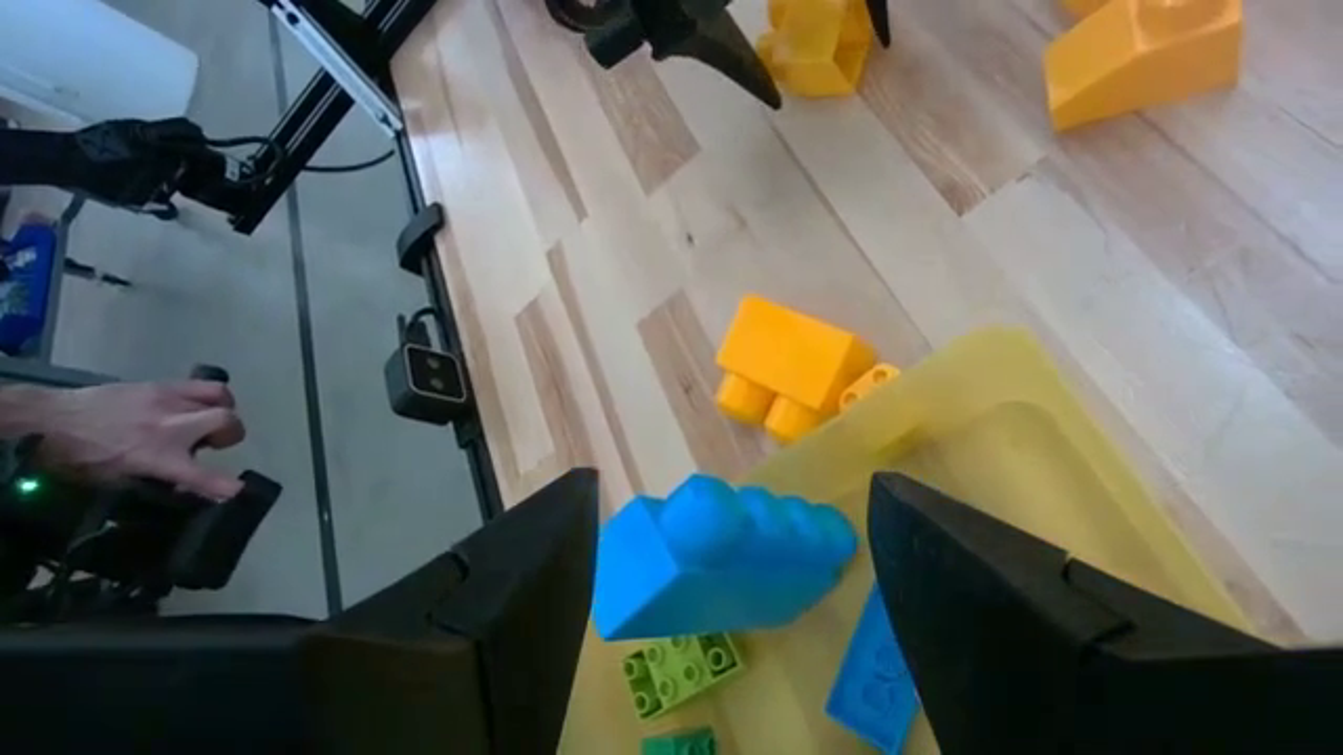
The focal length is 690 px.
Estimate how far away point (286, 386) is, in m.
2.491
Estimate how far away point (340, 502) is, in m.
2.114
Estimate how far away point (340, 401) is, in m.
2.257
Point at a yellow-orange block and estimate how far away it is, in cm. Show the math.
Location: (790, 359)
Edges: (765, 427), (813, 320)
Apparent span = sqrt((813 - 765)**2 + (427 - 320)**2) = 117 px
Physical span ~ 5.5 cm
Depth = focal length * physical span / apparent span = 690 * 5.5 / 117 = 32.4 cm
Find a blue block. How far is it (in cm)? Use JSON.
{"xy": [720, 556], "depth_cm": 21.9}
